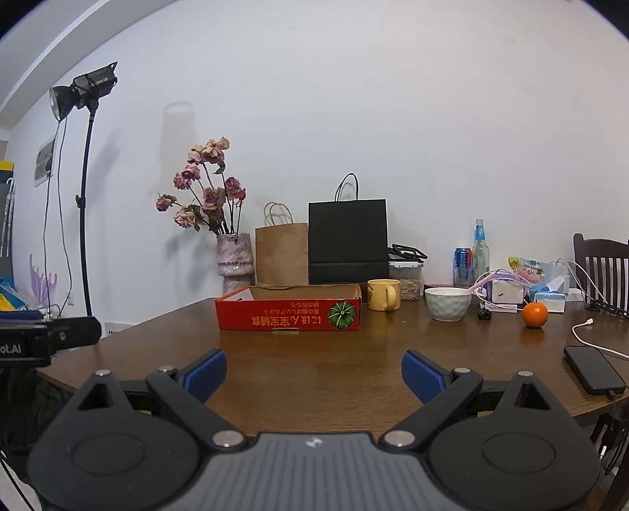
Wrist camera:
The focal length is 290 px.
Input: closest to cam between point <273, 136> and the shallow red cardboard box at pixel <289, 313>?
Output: shallow red cardboard box at pixel <289, 313>
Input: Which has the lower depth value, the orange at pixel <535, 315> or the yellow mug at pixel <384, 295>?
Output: orange
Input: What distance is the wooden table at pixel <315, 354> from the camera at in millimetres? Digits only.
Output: 498
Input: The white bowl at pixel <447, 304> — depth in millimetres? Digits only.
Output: 618
